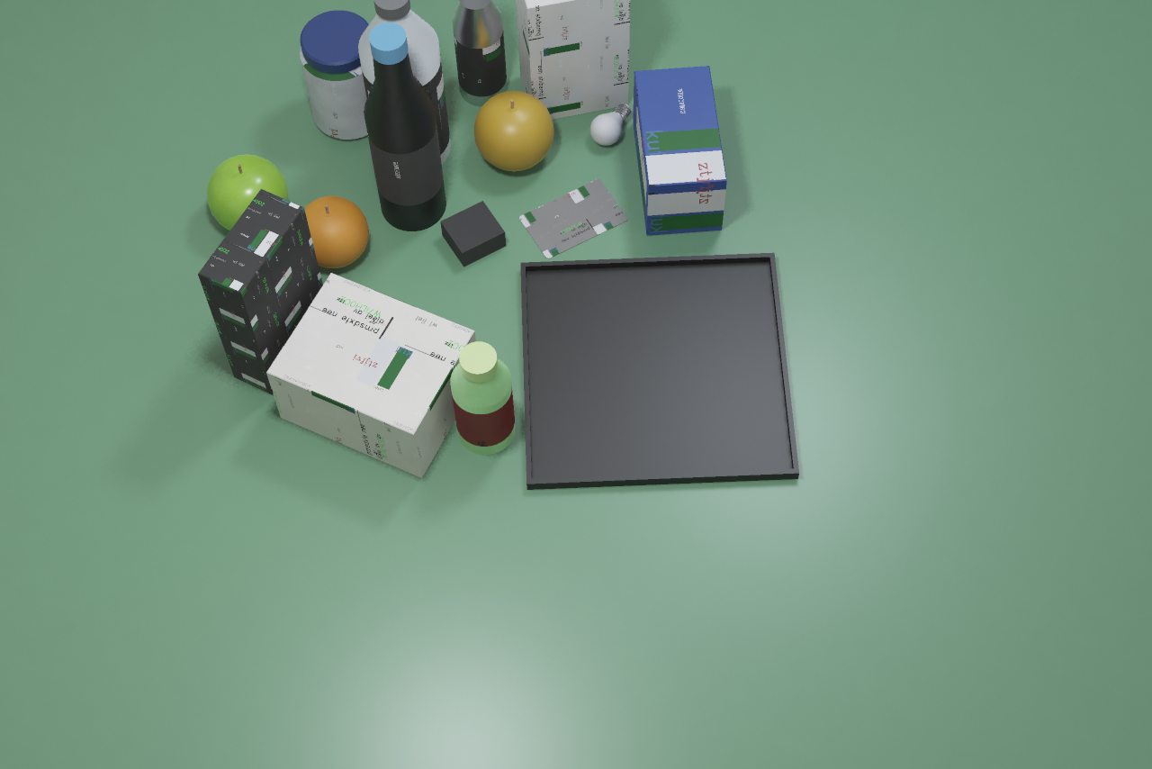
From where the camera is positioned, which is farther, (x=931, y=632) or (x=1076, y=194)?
(x=1076, y=194)

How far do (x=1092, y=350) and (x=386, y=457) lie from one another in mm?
617

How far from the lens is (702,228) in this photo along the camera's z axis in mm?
1615

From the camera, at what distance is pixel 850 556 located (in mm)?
1458

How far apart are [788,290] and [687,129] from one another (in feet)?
0.554

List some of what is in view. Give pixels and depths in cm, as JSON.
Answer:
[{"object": "bottle", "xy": [482, 400], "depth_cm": 143.4}, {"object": "box", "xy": [261, 284], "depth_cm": 142.6}]

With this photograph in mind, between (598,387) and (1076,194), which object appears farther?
(1076,194)

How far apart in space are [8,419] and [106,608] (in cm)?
20.5

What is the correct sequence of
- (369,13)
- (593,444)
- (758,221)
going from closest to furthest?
(593,444)
(758,221)
(369,13)

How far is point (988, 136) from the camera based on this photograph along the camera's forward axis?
5.481 ft

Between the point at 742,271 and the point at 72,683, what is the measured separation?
668mm

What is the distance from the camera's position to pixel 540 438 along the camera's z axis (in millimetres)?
1513

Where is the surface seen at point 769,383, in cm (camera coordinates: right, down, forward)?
(16.6, -0.1, 153.7)

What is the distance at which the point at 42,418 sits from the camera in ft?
5.027

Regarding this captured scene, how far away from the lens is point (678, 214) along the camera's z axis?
1.594 metres

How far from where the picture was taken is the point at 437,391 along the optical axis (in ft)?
4.760

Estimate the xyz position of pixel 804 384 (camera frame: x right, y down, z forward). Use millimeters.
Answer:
(197, 0, 1540)

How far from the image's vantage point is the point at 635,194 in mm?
1642
